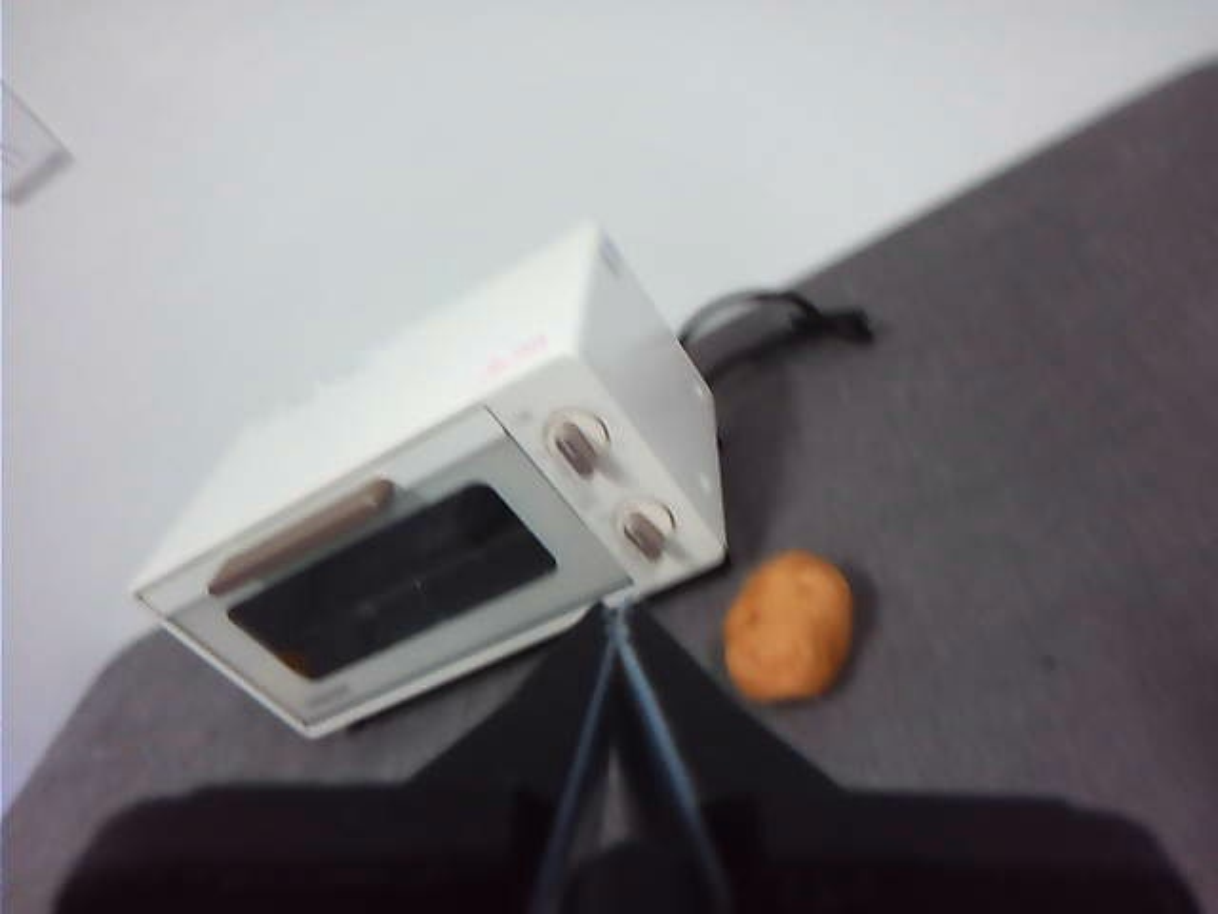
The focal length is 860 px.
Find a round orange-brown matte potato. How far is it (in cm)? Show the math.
Position in the image: (788, 623)
Opposite edges: (787, 553), (787, 697)
Span in pixels = 697 - 553 = 144 px
Actual span ≈ 8.0 cm
Depth = focal length * actual span / span in pixels = 860 * 8.0 / 144 = 47.8 cm
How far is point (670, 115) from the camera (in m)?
0.753
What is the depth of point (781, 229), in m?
0.811
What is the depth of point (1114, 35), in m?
0.715
